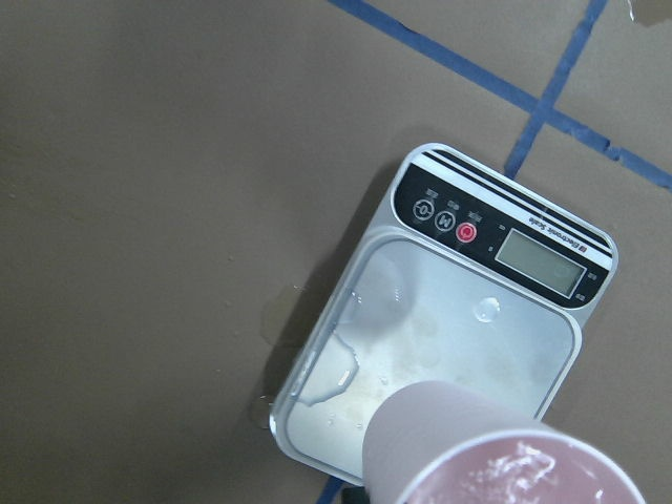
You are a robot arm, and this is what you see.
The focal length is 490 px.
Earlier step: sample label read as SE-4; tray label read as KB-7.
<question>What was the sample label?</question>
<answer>The sample label was SE-4.</answer>
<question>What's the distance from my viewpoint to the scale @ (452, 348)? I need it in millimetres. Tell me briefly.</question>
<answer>About 283 mm.</answer>
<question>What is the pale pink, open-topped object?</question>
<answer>A cup</answer>
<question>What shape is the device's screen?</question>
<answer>The screen is rectangular.</answer>
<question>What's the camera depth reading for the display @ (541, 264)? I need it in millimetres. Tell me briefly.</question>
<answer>I'd estimate 293 mm.</answer>
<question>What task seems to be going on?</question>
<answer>Weighing a cup</answer>
